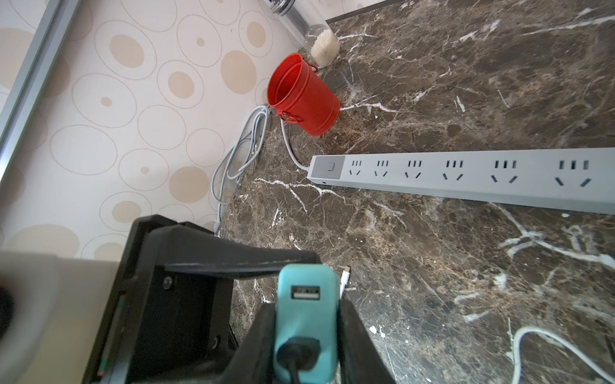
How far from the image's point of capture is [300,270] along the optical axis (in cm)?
9.3

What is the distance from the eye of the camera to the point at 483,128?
0.840 ft

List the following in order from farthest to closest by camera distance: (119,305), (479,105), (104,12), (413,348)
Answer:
(104,12) → (479,105) → (413,348) → (119,305)

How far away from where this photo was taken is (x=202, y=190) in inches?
25.79

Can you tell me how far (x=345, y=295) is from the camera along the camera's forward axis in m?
0.31

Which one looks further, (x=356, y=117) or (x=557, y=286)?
(x=356, y=117)

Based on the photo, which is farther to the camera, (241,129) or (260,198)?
(241,129)

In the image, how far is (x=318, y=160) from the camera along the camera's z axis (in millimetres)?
385

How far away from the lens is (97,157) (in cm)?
49.2

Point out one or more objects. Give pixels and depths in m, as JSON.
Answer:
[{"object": "teal charger", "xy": [306, 283], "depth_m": 0.091}, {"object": "power strip", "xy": [465, 179], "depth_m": 0.227}]

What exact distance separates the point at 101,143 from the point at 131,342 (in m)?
0.58

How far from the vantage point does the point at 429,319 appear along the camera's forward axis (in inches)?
9.37

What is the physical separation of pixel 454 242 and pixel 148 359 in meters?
0.28

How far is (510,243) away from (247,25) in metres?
0.71

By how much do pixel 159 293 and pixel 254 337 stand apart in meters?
0.07

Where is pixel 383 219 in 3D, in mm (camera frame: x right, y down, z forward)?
(110, 37, 306)

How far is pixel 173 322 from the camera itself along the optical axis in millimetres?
111

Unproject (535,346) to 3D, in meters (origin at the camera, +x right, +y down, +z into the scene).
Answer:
(0.196, 0.125, 0.184)
